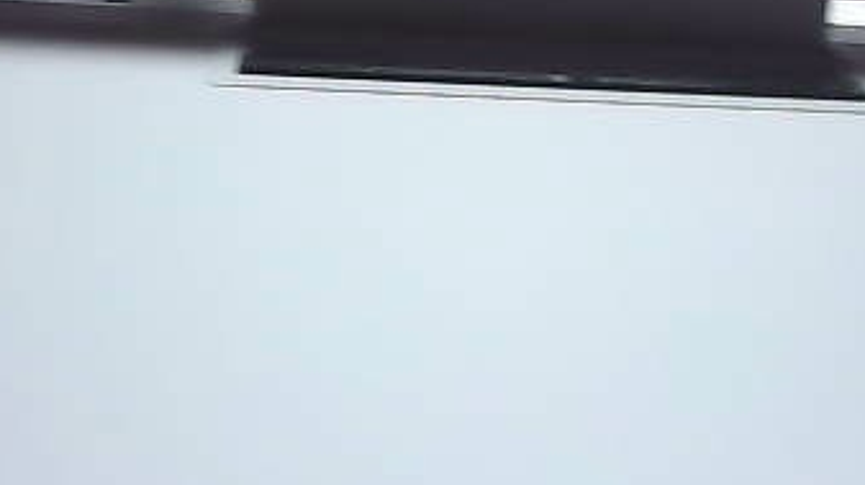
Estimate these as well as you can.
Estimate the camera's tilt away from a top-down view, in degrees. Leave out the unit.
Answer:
61
